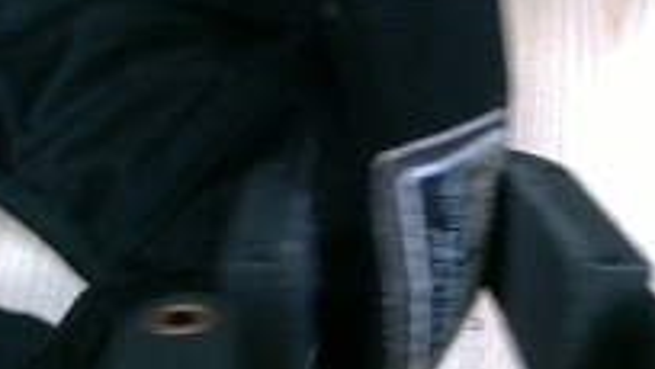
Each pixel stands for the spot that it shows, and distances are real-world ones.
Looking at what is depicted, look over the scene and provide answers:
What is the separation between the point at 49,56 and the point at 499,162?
0.524 feet

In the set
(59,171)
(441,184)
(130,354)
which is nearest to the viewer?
(130,354)

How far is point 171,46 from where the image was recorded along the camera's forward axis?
0.690 ft

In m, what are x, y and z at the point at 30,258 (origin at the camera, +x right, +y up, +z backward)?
(-0.080, -0.020, -0.190)

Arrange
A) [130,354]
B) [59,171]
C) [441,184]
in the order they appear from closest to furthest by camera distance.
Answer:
[130,354]
[441,184]
[59,171]

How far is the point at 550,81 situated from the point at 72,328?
0.487 ft

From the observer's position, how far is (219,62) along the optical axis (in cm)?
20.8

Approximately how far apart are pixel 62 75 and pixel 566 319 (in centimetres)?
17.2

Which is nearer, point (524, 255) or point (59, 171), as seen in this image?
point (524, 255)

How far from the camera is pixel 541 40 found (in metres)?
0.211

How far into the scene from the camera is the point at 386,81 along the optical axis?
82mm

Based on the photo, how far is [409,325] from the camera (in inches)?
3.61

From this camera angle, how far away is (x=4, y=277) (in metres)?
0.188

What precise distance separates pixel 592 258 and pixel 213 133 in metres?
0.139

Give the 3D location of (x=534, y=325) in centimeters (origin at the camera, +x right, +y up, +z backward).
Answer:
(2.6, -1.7, -8.6)

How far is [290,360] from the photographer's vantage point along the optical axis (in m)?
0.079

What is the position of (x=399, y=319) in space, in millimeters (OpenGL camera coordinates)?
(9, -18, -91)

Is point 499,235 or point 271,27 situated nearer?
point 499,235

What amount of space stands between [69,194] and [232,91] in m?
0.054

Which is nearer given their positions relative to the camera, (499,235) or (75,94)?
(499,235)

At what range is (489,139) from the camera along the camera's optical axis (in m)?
0.090

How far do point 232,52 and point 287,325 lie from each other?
0.144 m

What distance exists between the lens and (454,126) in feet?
0.282
